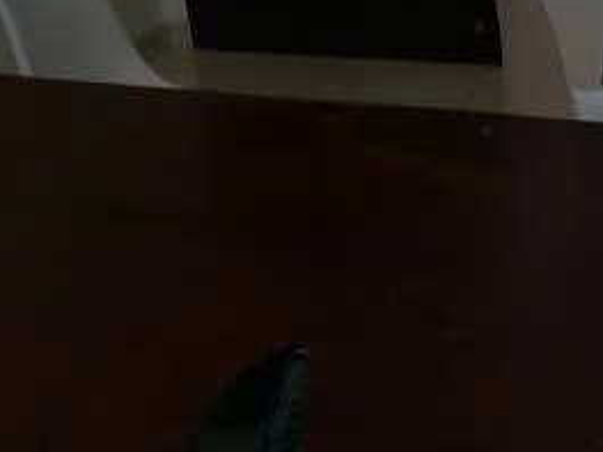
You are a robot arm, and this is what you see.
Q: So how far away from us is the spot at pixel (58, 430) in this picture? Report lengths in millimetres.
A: about 297 mm
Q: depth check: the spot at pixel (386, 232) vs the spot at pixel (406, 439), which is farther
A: the spot at pixel (386, 232)
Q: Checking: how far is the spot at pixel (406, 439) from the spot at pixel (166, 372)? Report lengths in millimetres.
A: about 89 mm
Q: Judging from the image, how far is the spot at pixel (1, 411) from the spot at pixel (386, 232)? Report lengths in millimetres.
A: about 173 mm
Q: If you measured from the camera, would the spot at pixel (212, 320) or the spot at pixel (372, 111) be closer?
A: the spot at pixel (212, 320)
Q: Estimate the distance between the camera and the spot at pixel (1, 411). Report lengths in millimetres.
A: about 308 mm
